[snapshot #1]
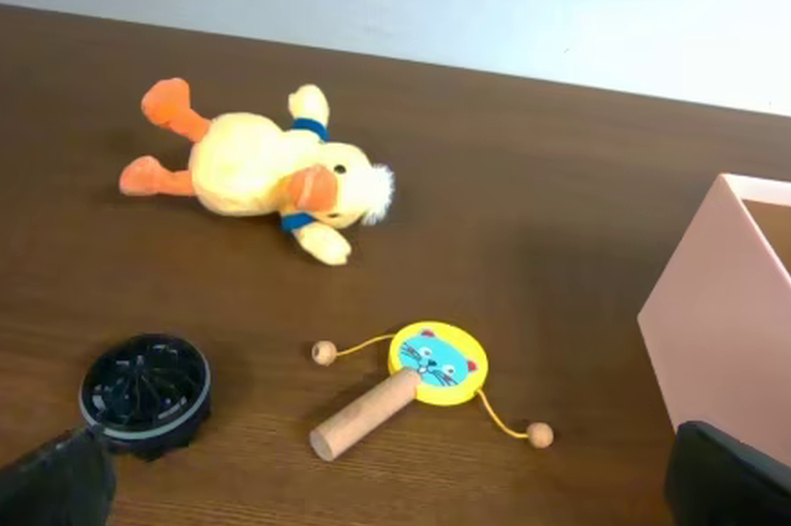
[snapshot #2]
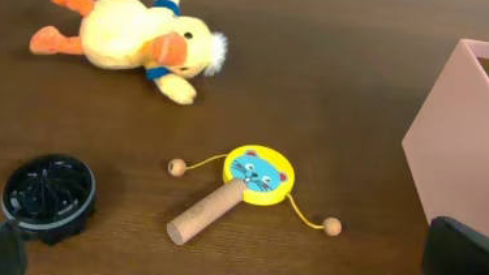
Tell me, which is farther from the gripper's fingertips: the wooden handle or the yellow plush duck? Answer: The yellow plush duck
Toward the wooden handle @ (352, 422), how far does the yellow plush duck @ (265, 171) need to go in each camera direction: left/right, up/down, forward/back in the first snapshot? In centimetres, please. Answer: 5.6 centimetres to the right, 11.8 centimetres down, 8.6 centimetres back
